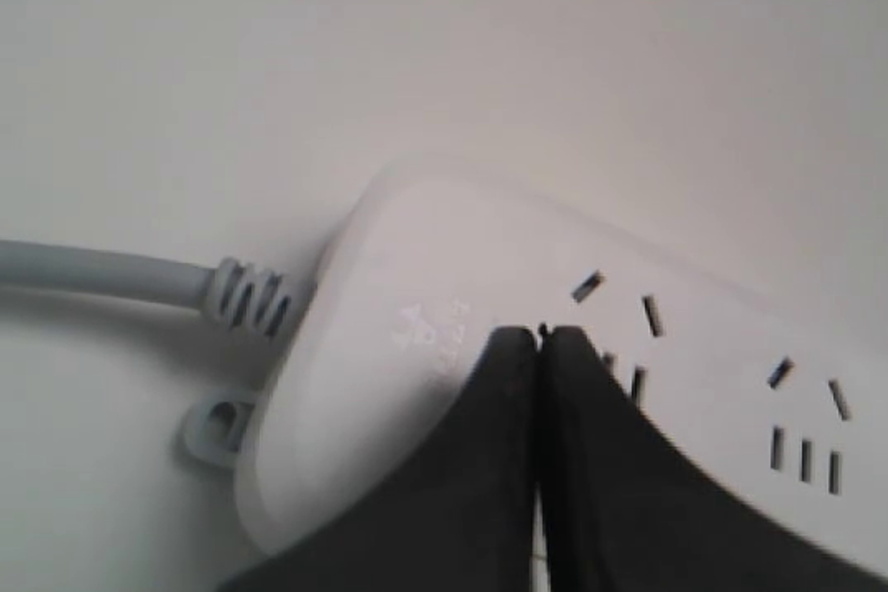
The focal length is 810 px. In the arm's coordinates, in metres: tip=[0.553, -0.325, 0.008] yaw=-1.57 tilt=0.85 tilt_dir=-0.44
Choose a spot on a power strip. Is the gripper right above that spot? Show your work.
Power strip: at (382, 295)
Spot straight below the gripper: (439, 449)
Error right in the image ≈ -0.020 m
Error up in the image ≈ 0.021 m
Image right, in the arm's axes = (cos(yaw), sin(yaw)) = (cos(-1.57), sin(-1.57)) = (0.001, -1.000)
Image up, in the arm's axes = (-sin(yaw), cos(yaw)) = (1.000, 0.001)
Move = error right × image right + error up × image up = -0.020 × (0.001, -1.000) + 0.021 × (1.000, 0.001) = (0.021, 0.020) m
Goal = tip + move = (0.553, -0.325) + (0.021, 0.020) = (0.574, -0.305) m
Length of the move = √(0.021² + 0.020²) = 0.029 m
Lined up (within 0.02 m)? 0.029 ≥ 0.02, so no
